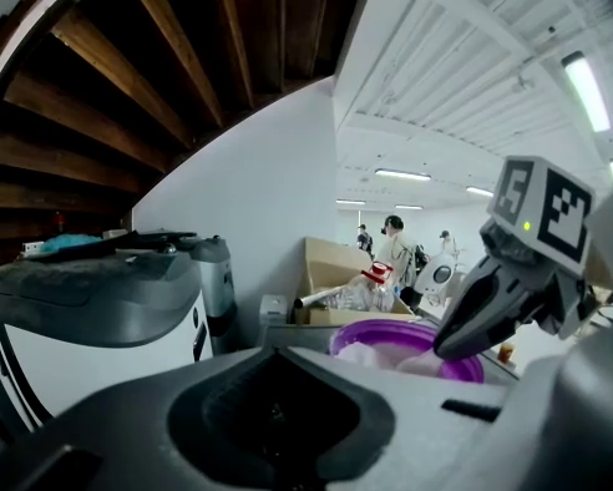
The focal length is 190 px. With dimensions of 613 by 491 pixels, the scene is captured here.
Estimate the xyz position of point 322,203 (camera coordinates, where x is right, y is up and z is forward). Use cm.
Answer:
(12.5, 32.9, 147.6)

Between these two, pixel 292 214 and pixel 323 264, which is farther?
pixel 292 214

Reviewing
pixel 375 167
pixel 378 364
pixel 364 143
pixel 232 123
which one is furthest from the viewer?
pixel 375 167

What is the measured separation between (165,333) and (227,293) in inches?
32.31

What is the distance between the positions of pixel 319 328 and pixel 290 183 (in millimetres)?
1132

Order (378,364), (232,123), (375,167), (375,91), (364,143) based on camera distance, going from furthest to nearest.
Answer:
(375,167) > (364,143) > (375,91) > (232,123) > (378,364)

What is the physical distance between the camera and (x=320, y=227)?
148.8cm

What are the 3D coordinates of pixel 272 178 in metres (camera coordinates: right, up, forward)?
(-0.249, 0.507, 1.360)

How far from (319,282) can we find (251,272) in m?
0.53

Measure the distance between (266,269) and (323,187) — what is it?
787mm

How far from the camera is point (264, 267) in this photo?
1405 mm

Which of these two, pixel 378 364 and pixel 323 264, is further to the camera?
pixel 323 264

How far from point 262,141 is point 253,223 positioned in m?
0.64

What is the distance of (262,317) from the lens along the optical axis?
3.207 feet

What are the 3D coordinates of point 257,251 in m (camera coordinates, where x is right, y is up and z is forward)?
(-0.372, -0.042, 1.387)

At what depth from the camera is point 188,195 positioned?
1239 mm

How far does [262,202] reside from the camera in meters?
1.36

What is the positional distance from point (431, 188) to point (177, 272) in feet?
18.45

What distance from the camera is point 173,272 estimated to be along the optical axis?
1.023 feet

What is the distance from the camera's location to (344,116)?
5.839ft

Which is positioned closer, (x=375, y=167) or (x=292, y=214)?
(x=292, y=214)

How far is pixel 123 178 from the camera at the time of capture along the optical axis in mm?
901

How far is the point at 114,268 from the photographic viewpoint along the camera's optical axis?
0.736ft
